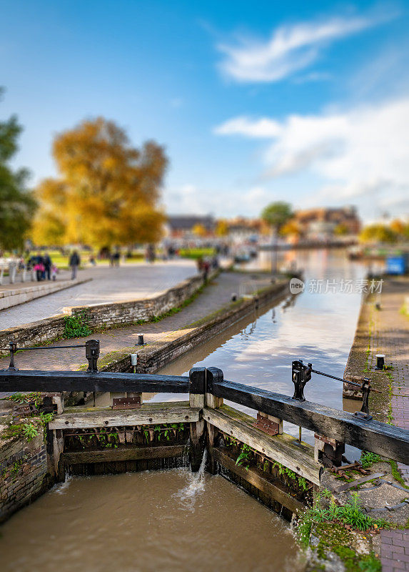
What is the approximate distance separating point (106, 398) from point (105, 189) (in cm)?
2830

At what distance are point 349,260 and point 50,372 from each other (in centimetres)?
7453

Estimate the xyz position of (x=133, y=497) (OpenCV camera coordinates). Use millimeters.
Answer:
(-1193, 3573, 6414)

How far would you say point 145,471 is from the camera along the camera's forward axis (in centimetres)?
721

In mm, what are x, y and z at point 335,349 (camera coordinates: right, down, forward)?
(4843, 2342, 14086)

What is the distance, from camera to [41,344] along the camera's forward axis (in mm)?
10828

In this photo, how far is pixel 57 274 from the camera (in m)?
22.5

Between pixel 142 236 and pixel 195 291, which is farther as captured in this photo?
pixel 142 236

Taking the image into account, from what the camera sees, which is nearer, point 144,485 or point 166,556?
point 166,556

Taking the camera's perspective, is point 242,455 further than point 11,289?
No

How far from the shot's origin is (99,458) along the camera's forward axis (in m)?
7.07

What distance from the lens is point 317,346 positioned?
14484mm

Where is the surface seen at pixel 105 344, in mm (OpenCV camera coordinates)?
(-2968, 1762, 11367)

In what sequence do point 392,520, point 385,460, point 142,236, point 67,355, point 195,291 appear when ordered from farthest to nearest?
point 142,236
point 195,291
point 67,355
point 385,460
point 392,520

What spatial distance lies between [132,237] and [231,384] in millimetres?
28521

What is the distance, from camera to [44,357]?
9.65 meters

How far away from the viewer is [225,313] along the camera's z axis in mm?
17250

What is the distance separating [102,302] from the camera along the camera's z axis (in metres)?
14.3

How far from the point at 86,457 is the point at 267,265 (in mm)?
52900

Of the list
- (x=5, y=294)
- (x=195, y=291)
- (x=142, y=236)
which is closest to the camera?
(x=5, y=294)

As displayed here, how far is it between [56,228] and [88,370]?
3539 cm

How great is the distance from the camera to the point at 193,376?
721 centimetres

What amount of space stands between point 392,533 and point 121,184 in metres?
32.4
